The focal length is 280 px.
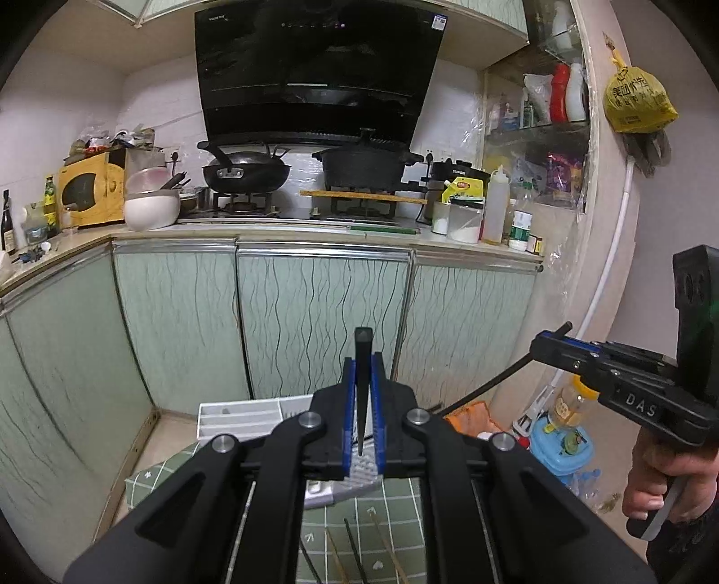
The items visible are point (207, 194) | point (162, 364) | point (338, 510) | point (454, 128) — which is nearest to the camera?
point (338, 510)

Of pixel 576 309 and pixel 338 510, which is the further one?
pixel 576 309

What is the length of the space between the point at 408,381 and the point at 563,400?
0.557 metres

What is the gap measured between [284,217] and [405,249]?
360 millimetres

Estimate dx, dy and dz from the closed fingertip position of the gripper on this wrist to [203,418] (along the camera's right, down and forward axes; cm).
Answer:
(-18.6, 10.7, 13.7)

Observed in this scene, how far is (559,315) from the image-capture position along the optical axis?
0.661 meters

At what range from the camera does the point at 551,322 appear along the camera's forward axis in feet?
2.276

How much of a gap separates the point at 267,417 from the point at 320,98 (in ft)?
3.491

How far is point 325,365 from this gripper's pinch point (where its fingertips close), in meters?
0.696

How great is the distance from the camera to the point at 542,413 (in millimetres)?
769

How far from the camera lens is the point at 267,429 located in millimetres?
276

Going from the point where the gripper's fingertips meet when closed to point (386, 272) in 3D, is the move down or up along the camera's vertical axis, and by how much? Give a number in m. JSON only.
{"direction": "up", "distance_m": 0.104}

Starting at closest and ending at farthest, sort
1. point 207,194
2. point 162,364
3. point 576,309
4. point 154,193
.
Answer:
point 154,193
point 576,309
point 162,364
point 207,194

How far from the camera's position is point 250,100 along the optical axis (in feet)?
2.679

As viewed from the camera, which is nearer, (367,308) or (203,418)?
(203,418)

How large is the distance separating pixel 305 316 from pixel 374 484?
476 mm

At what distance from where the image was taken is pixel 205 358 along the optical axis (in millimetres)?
755

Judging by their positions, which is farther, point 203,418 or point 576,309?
point 576,309

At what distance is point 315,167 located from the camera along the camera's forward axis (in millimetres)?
1100

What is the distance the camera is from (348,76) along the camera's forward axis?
0.766 metres

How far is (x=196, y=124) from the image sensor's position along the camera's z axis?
0.934m

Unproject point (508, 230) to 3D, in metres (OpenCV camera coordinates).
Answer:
(0.486, -0.224, 0.793)

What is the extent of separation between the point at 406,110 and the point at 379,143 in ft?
0.610

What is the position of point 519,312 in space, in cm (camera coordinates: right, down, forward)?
(52.4, 4.5, 79.8)

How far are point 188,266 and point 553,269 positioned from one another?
1.027 metres

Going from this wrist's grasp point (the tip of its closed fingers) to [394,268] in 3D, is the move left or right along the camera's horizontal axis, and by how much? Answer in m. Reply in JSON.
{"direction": "right", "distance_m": 0.090}

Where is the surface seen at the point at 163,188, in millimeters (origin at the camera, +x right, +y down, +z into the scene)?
(-546, -309, 578)
